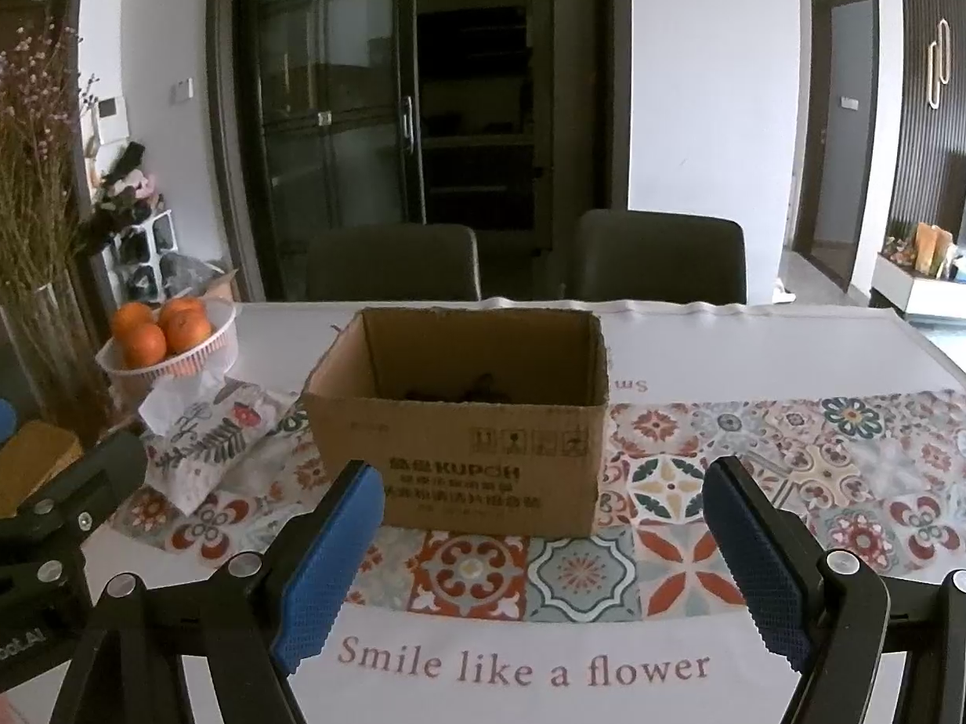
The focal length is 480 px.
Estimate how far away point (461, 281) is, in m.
0.876
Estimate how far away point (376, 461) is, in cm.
36.2
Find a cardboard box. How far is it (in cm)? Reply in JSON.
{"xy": [504, 458], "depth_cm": 34.9}
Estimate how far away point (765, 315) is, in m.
0.792
